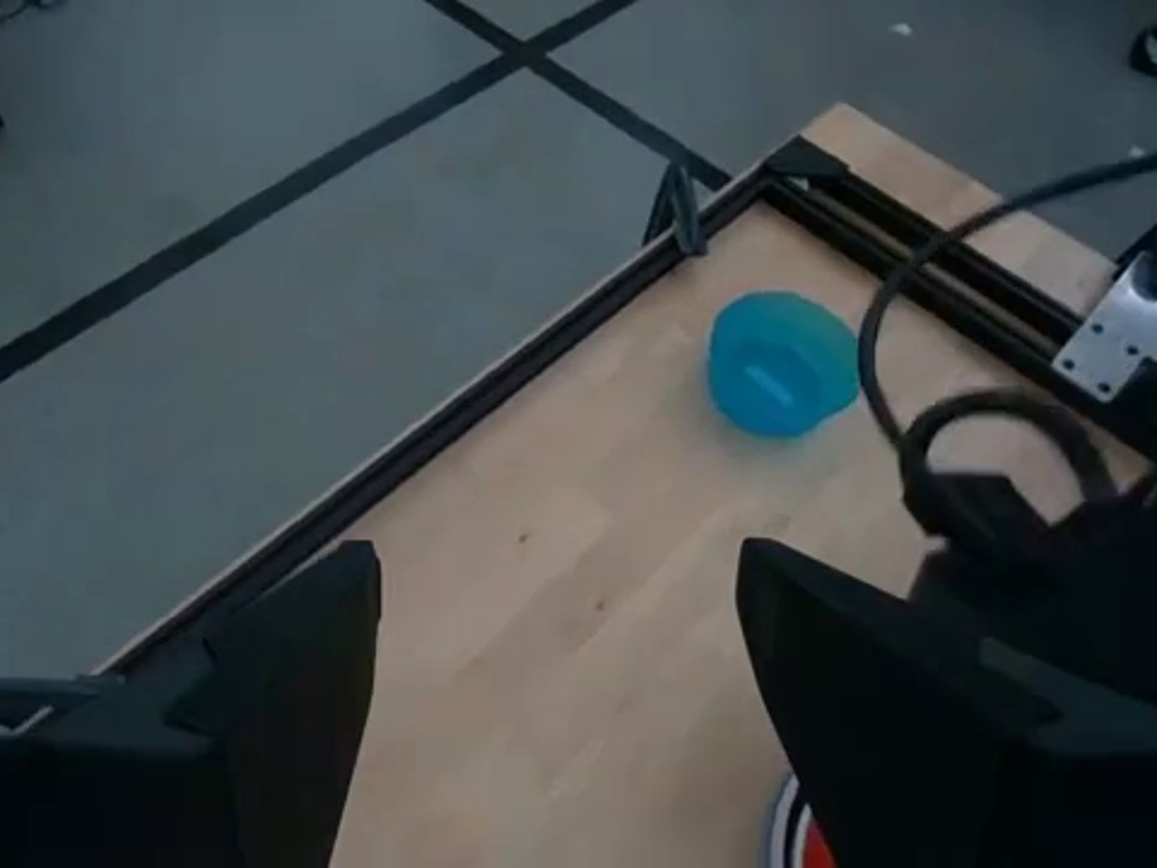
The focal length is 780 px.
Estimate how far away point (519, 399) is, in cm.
60.7
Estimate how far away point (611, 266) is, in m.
1.669
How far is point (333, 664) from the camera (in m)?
0.083
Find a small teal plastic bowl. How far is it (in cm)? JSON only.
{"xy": [784, 365], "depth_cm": 63.4}
